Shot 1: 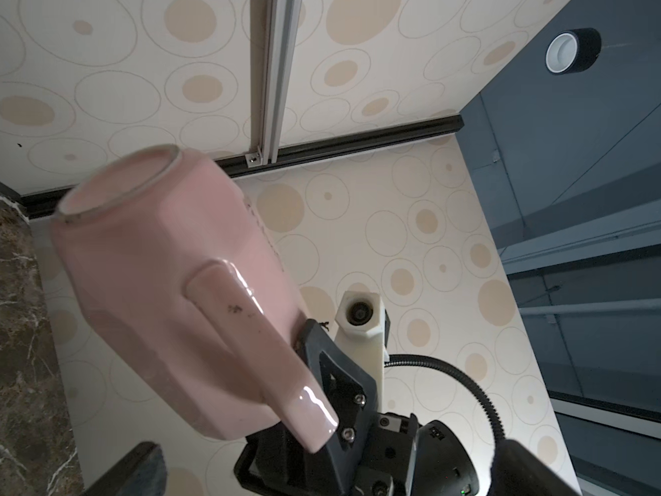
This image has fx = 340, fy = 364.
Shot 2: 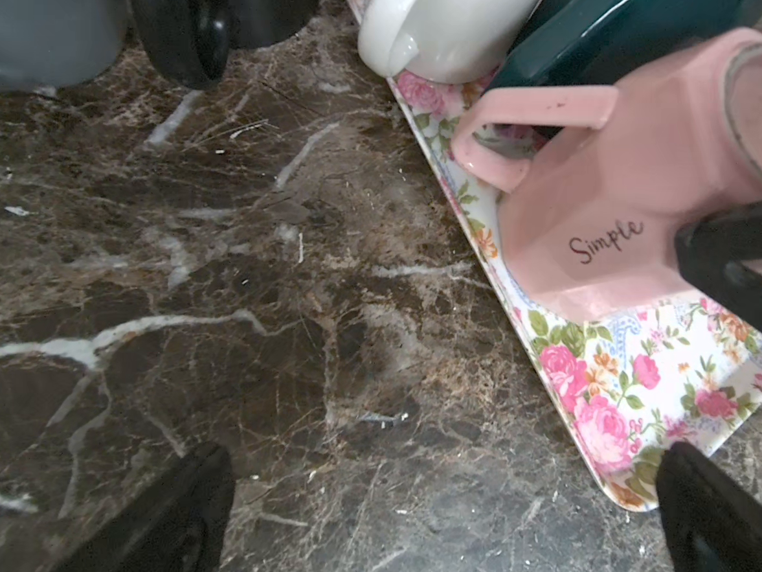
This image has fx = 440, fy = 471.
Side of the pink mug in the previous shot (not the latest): left.
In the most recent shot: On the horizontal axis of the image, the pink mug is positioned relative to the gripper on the right.
